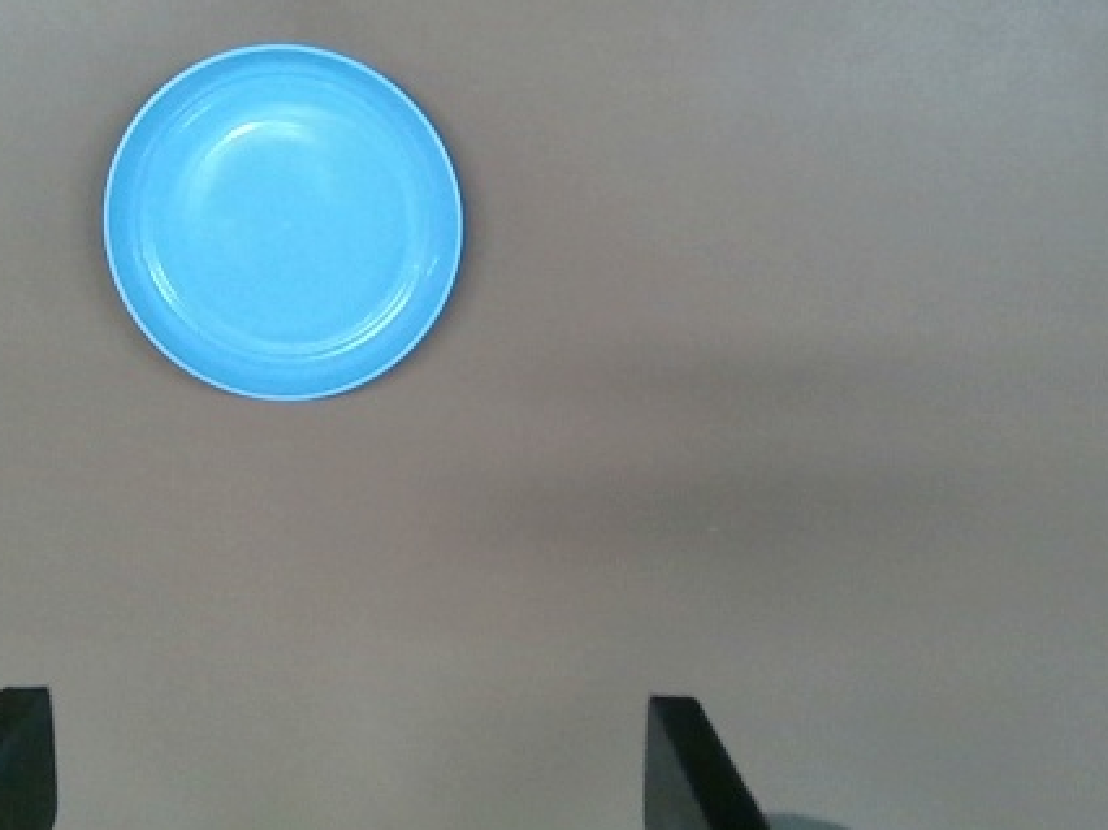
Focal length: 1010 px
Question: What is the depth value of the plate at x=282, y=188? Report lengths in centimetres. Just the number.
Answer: 57

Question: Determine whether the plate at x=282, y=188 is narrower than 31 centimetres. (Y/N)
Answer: Y.

